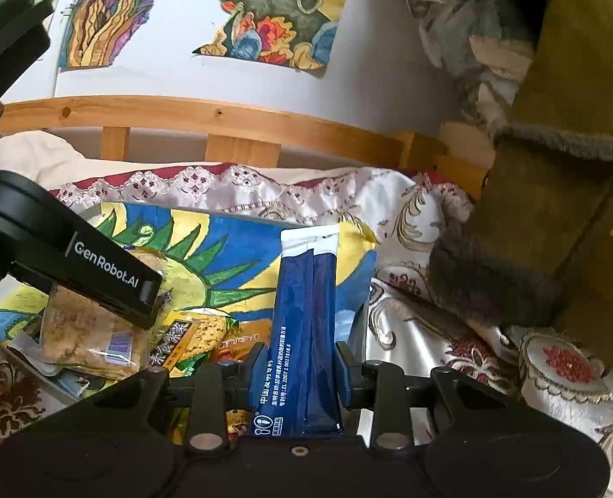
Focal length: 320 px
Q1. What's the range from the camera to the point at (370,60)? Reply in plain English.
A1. The point at (370,60) appears at a camera distance of 51.1 centimeters.

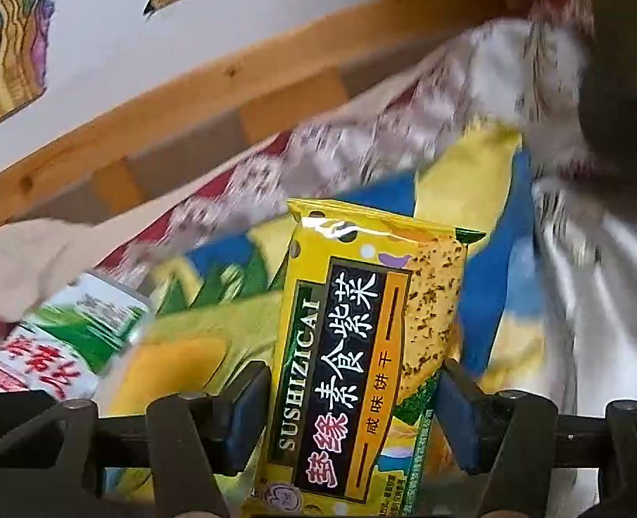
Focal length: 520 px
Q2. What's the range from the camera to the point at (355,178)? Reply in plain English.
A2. The point at (355,178) appears at a camera distance of 44.3 centimeters.

